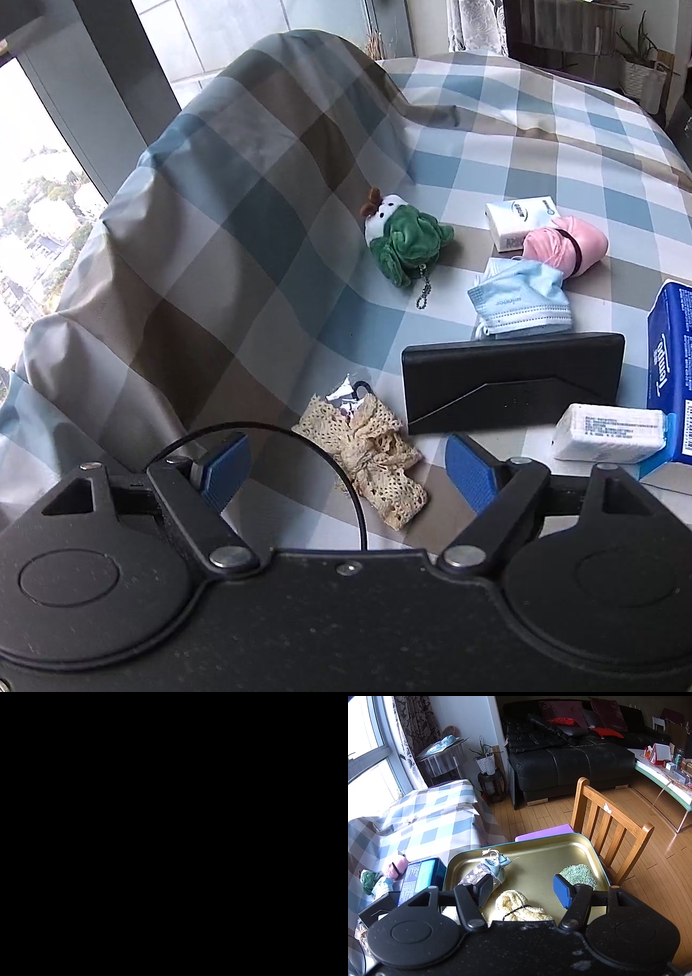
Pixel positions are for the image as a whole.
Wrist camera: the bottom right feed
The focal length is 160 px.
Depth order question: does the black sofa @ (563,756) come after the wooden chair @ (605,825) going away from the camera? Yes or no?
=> Yes.
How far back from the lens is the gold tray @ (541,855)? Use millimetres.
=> About 325 millimetres.
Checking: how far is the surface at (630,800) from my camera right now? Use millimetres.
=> About 1021 millimetres.
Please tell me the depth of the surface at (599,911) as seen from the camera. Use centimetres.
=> About 20.7 centimetres.
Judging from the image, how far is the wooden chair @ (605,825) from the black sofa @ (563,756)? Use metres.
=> About 0.740 metres.
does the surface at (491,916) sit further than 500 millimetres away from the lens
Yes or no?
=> No.
